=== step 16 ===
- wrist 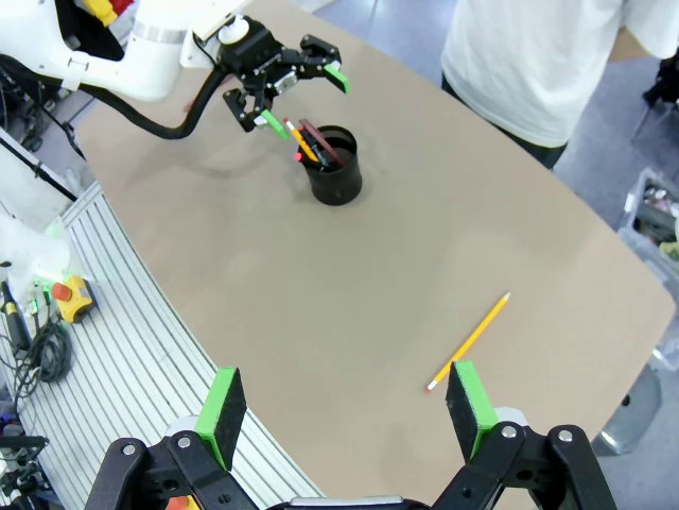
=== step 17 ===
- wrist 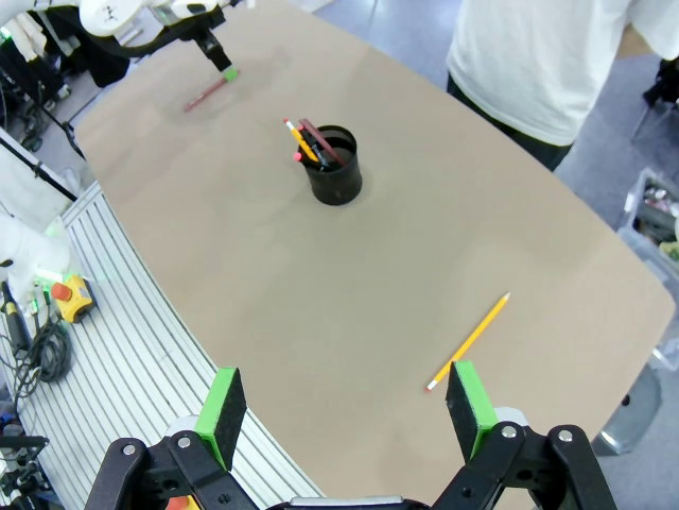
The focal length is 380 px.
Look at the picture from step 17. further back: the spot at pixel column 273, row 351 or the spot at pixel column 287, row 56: The spot at pixel column 287, row 56
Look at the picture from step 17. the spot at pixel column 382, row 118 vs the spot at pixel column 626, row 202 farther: The spot at pixel column 626, row 202
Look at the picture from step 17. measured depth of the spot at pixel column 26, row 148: 203.0 centimetres
